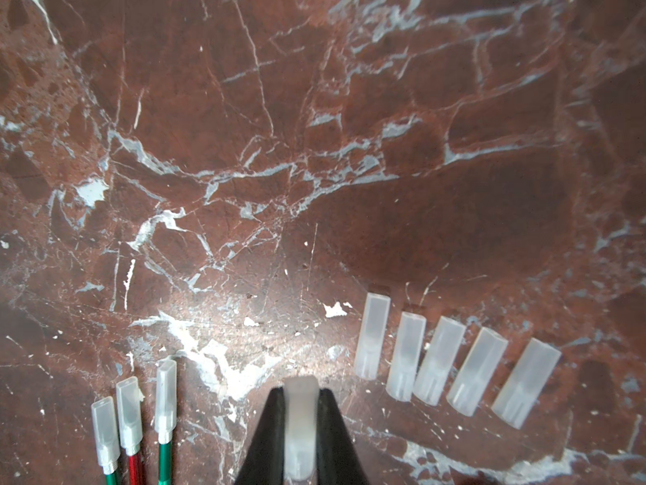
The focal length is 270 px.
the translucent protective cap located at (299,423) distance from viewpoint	0.08 meters
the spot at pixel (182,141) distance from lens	0.14 meters
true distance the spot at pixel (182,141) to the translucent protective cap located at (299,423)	0.14 meters
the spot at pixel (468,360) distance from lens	0.14 meters
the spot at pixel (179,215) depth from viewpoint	0.15 meters
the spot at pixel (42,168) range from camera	0.15 meters
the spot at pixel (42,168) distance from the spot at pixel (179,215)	0.09 meters
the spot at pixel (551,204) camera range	0.14 meters
